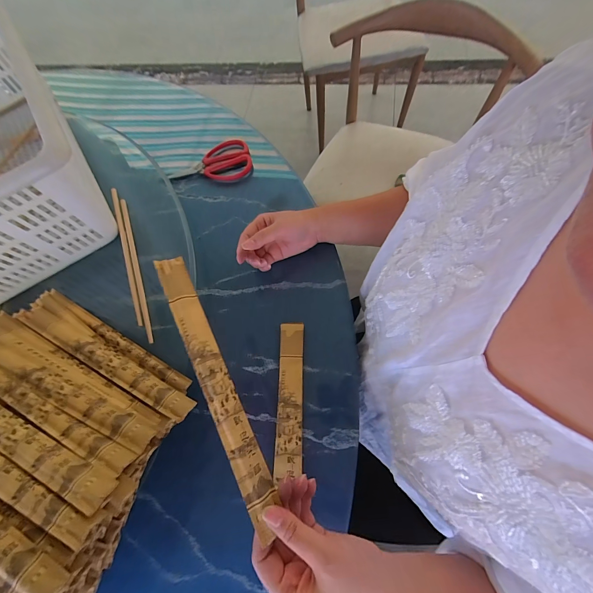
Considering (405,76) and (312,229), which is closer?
(312,229)

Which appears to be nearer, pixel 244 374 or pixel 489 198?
pixel 489 198

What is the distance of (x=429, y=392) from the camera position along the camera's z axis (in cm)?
27.2

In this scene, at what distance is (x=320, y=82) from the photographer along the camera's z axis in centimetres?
122.0

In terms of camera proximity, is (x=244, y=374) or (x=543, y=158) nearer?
(x=543, y=158)

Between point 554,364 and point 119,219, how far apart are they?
57.2 centimetres

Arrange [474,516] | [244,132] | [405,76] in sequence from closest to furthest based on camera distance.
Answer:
1. [474,516]
2. [244,132]
3. [405,76]

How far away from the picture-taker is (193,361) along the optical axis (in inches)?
10.81

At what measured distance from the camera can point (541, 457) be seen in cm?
18.6

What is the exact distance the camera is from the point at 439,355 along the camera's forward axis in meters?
0.262

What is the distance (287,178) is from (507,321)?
1.390ft

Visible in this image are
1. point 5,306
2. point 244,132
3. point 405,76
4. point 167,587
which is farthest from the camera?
point 405,76

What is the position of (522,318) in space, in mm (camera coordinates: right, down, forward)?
(147, 14, 195)

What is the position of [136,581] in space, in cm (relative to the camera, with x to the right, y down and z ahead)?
(-18.3, 32.5, 34.5)

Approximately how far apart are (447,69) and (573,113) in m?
2.088

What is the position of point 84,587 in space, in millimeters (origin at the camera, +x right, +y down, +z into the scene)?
(-213, 293, 305)

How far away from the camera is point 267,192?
523 millimetres

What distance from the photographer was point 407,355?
0.971 feet

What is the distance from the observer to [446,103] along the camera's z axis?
1669 millimetres

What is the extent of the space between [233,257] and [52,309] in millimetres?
257

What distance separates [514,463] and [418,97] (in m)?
1.823

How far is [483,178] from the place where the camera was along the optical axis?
0.786 feet

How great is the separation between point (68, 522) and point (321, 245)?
417 mm
